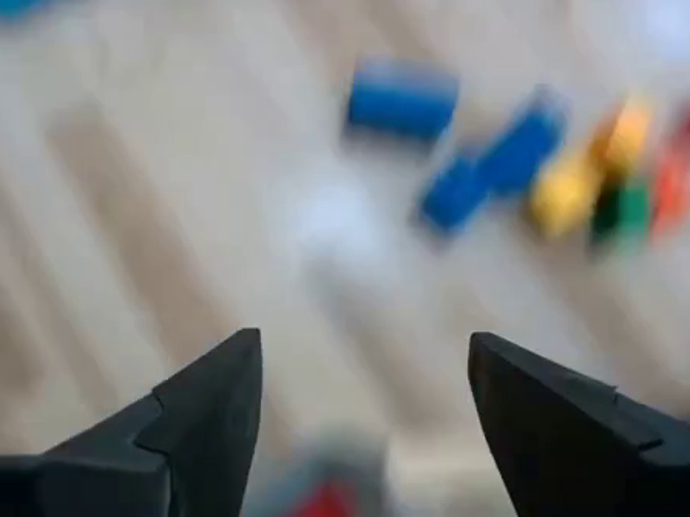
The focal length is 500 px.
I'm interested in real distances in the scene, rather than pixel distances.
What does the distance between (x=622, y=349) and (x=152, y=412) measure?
1.130 ft

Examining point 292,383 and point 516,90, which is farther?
point 516,90

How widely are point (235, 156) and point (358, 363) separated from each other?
15.1 cm

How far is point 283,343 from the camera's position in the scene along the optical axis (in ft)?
0.970

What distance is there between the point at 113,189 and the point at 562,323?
29.8 centimetres

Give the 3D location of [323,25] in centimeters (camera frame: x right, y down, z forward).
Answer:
(-1.5, -16.3, 34.9)

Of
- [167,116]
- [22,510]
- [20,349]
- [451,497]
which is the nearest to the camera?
[22,510]

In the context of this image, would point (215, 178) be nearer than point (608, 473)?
No

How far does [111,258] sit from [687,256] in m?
0.387

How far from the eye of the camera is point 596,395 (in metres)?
0.075

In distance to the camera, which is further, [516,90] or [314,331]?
[516,90]

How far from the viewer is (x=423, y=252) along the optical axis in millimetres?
325

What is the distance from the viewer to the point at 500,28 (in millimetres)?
376

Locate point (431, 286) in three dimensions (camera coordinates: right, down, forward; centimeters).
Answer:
(5.5, 1.8, 32.1)

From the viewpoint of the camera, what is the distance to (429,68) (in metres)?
0.357

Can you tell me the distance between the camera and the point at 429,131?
1.065ft

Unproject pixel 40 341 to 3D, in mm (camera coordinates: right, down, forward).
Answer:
(-170, 47, 271)

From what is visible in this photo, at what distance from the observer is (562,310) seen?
13.16 inches

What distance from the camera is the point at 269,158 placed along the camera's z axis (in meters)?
0.320

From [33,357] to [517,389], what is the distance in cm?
27.5

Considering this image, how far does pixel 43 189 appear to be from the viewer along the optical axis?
28.9 centimetres

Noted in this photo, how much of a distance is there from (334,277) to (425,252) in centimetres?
6.2

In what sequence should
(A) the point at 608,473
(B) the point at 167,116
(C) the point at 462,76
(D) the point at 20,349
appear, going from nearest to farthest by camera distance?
(A) the point at 608,473, (D) the point at 20,349, (B) the point at 167,116, (C) the point at 462,76
